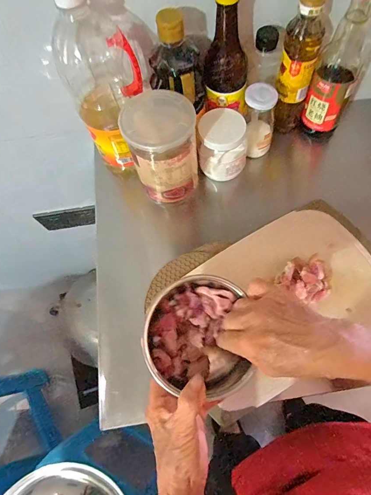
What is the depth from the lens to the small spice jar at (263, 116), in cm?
50.2
